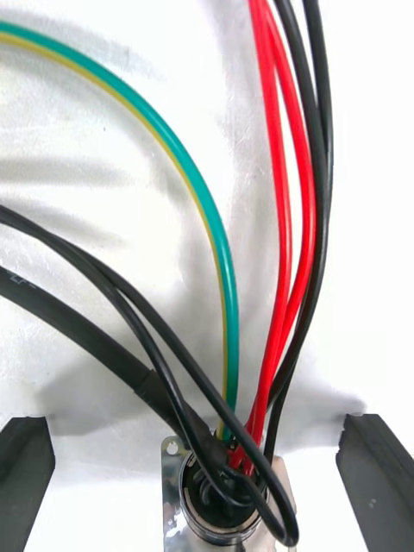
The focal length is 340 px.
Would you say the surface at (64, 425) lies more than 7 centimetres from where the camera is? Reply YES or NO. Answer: YES
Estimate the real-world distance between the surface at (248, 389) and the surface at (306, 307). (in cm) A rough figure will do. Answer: 4 centimetres
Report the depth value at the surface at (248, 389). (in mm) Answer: 106 millimetres
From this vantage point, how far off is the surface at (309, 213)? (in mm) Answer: 77 millimetres
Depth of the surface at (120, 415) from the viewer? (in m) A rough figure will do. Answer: 0.11 metres
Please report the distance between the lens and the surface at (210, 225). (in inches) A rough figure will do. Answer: 3 inches
